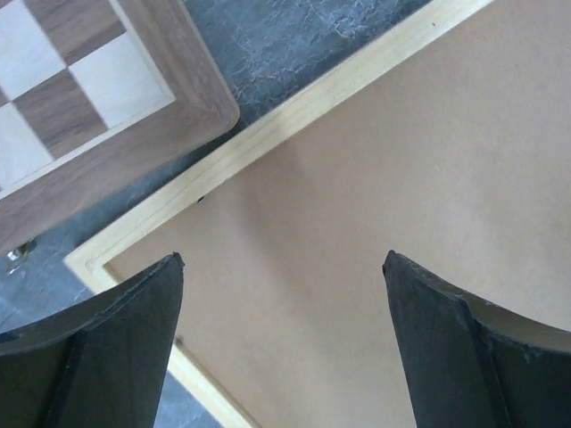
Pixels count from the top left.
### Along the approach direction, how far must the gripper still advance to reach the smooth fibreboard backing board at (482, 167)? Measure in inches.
Something like 2.8 inches.

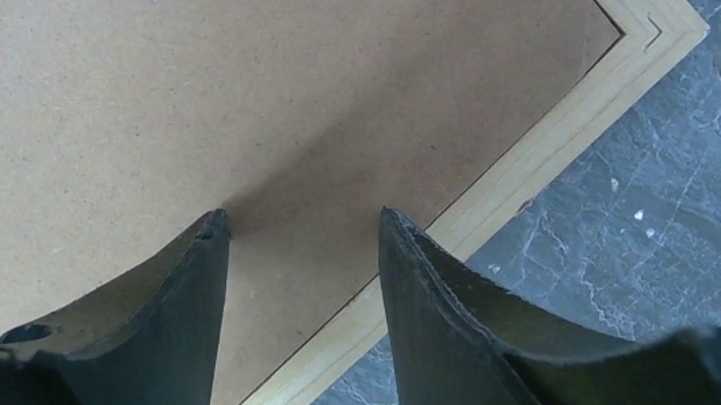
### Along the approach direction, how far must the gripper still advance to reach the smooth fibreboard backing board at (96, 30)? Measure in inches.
Something like 1.4 inches.

